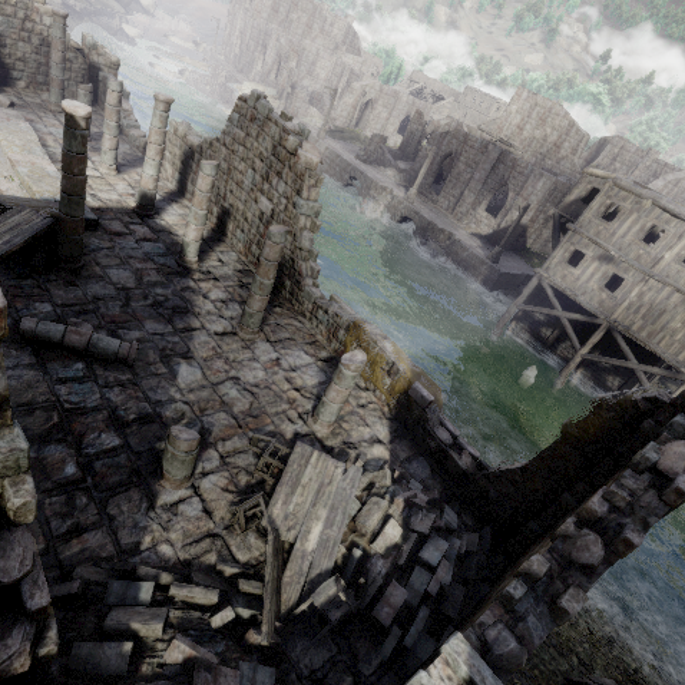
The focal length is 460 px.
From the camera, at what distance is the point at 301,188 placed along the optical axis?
1426 cm

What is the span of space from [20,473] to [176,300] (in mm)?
9368

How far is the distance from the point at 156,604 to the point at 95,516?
1.92 metres

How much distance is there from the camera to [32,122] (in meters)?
19.5

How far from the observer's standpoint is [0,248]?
10802 millimetres

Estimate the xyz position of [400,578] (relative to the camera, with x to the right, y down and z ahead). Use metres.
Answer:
(1.04, 4.27, 8.10)

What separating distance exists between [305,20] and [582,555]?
3231 inches

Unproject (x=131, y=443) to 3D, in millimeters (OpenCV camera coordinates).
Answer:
(-4063, 1948, 8588)

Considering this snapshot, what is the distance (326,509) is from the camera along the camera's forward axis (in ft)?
27.6

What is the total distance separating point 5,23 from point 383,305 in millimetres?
22044

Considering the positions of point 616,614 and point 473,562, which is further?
point 616,614

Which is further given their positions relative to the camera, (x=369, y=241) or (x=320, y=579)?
(x=369, y=241)

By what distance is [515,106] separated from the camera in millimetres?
59631

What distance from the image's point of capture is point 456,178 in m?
43.7

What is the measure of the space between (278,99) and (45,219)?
56072mm

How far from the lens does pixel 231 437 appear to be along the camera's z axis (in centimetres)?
979

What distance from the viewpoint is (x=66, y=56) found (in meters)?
22.9

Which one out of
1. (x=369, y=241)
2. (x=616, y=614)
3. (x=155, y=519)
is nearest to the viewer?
(x=155, y=519)

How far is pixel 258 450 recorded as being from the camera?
9.70 meters

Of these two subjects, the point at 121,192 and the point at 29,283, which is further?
the point at 121,192

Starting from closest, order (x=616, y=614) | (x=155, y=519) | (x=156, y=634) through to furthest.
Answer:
(x=156, y=634) < (x=155, y=519) < (x=616, y=614)

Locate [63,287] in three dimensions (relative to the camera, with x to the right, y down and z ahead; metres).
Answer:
(-7.06, -1.38, 11.48)

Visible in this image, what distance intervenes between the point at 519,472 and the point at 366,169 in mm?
40594
